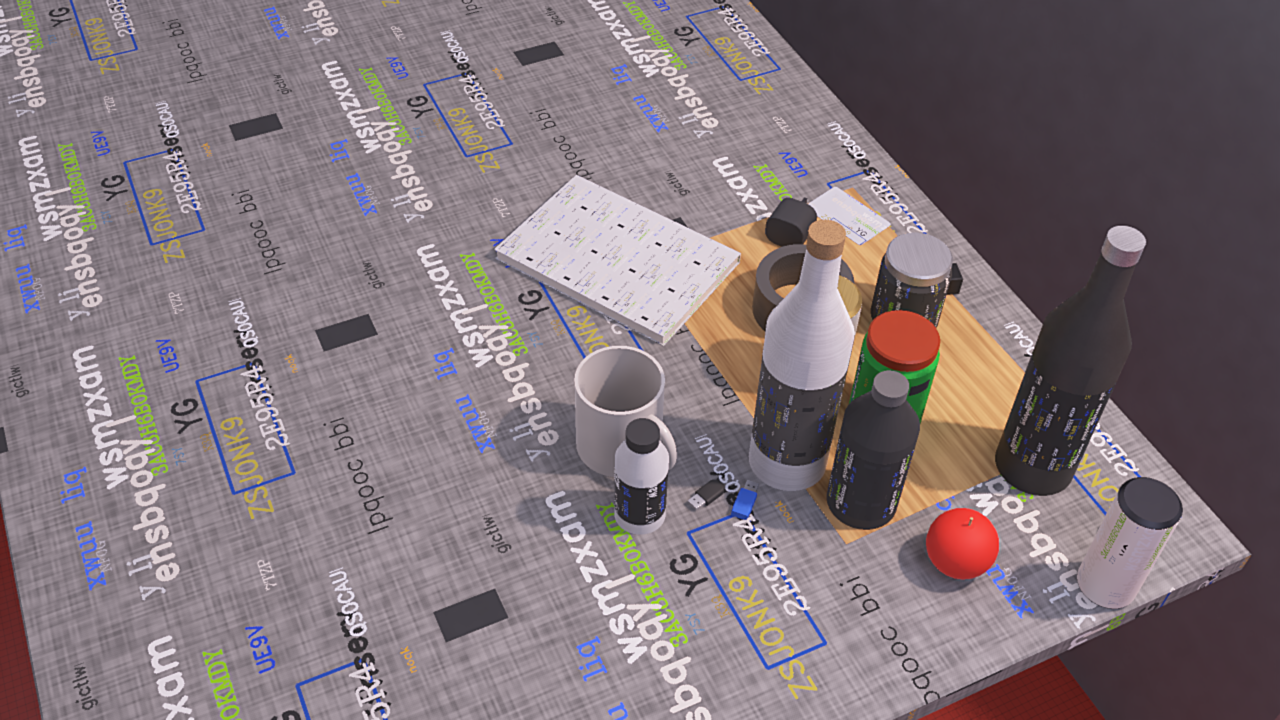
I need the actual distance from the mug at x=616, y=391 to the plug at x=790, y=222, not the on-screen one. I need it in m.
approx. 0.30 meters
Looking at this photo, what's the depth of the book at x=619, y=258? I need it in m.
approx. 1.44 meters
Is the plug at x=790, y=222 further away from the camera than the surface at x=1112, y=263? (Y/N)
Y
Is the distance from the camera to the surface at x=577, y=412 smaller than the distance from the camera to the surface at x=702, y=250? (Y/N)
Y
